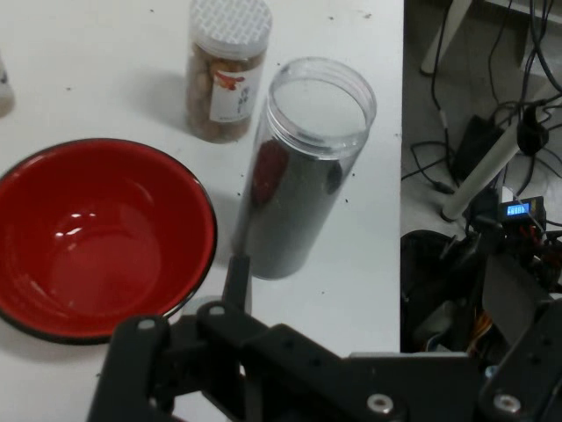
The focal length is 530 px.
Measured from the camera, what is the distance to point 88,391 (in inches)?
14.22

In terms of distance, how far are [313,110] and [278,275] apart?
6.71 inches

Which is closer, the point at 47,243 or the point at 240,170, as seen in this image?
the point at 47,243

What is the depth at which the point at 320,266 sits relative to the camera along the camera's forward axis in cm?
44.3

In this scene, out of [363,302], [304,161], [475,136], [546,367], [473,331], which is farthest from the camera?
[475,136]

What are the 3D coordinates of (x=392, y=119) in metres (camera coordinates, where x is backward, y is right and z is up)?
(-0.549, 0.115, 0.094)

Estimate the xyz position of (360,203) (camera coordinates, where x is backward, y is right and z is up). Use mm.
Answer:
(-485, 72, 6)

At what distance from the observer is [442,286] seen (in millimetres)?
862

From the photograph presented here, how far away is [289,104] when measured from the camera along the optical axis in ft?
0.964

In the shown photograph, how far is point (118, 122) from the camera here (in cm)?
48.2

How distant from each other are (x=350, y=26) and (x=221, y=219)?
0.998ft

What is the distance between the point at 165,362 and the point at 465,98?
1430 mm

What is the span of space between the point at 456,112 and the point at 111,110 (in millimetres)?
1094

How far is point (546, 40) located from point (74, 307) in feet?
4.949

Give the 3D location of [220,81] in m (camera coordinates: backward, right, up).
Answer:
(-0.424, -0.048, 0.103)

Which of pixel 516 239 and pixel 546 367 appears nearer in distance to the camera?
pixel 546 367

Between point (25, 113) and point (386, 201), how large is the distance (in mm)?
331

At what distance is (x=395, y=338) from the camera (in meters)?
0.420

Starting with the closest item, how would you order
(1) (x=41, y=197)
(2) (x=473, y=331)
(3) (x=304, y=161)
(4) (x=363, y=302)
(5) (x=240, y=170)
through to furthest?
(3) (x=304, y=161)
(1) (x=41, y=197)
(4) (x=363, y=302)
(5) (x=240, y=170)
(2) (x=473, y=331)

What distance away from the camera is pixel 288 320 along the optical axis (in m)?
0.412

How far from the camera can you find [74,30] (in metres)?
0.530

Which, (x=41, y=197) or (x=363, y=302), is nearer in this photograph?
(x=41, y=197)

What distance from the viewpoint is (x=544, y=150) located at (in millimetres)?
1407
